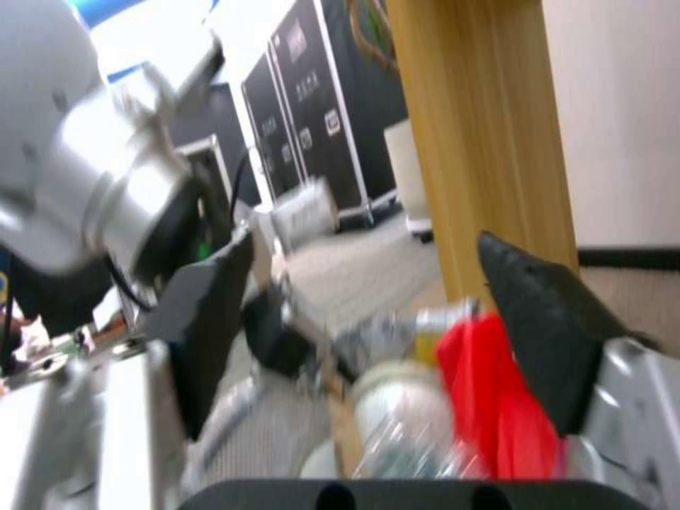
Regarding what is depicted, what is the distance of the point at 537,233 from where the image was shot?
68.3 cm

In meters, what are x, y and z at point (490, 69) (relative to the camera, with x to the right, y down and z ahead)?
(0.270, -0.251, 0.610)

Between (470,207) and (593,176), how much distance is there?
0.584 meters

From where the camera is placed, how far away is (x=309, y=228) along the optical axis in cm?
25.7

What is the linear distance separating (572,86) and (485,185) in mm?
527

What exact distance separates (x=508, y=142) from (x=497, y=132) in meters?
0.037

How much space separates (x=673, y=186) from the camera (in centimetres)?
79.4

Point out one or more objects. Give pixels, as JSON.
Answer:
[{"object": "red wrapper", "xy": [489, 397]}]

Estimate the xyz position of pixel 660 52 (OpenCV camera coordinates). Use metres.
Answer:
(0.709, -0.339, 0.750)

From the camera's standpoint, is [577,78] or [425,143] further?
[577,78]

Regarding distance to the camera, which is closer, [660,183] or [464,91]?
[464,91]

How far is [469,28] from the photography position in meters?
0.577

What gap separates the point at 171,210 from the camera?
20.5 cm

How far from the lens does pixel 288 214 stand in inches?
10.00

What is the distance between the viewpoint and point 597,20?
819mm

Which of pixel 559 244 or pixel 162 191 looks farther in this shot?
pixel 559 244

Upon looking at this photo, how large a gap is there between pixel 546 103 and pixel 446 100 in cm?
31.4

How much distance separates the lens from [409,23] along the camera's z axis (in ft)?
1.673
